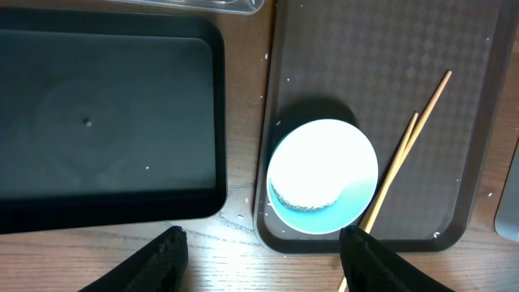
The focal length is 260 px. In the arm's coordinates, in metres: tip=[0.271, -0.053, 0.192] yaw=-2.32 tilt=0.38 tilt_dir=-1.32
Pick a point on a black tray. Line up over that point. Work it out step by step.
Black tray: pixel (365, 53)
Spot straight below the gripper: (223, 154)
Error right in the picture ≈ 0.163 m
Error up in the picture ≈ 0.112 m
Picture right, in the arm's axes = (cos(yaw), sin(yaw)) = (cos(-2.32), sin(-2.32)) = (-0.681, -0.732)
Picture up, in the arm's axes = (-sin(yaw), cos(yaw)) = (0.732, -0.681)
Move = error right * picture right + error up * picture up = 0.163 * (-0.681, -0.732) + 0.112 * (0.732, -0.681) = (-0.029, -0.196) m
Target = tip + move = (0.271, -0.053) + (-0.029, -0.196) = (0.242, -0.249) m
Distance to move = sqrt((-0.029)^2 + (-0.196)^2) = 0.198 m
Lined up before moving (within 0.02 m)? 0.198 >= 0.02, so no
